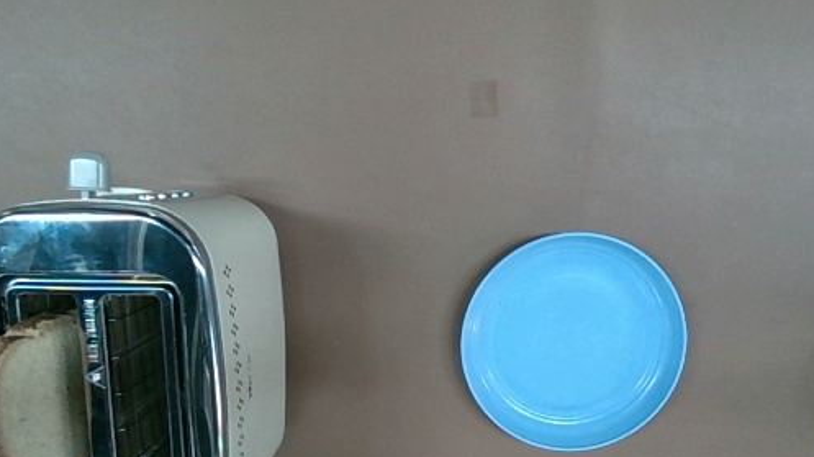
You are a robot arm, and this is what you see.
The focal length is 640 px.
Should I advise someone starting from the slice at (27, 428) to search to the right in the image for the toaster at (167, 274)? yes
If each object's y is its pixel distance from the top edge of the image, which is farther from zero, the toaster at (167, 274) or the slice at (27, 428)? the slice
Sorting the toaster at (167, 274) and the slice at (27, 428) by pixel x in descending order, which comes first, the toaster at (167, 274) or the slice at (27, 428)? the toaster
Would the blue plate at (575, 323) slide through a gap that the slice at (27, 428) only barely fits through? no
In a per-half count of items, which half's total, right or left, does the blue plate at (575, 323) not add to? left
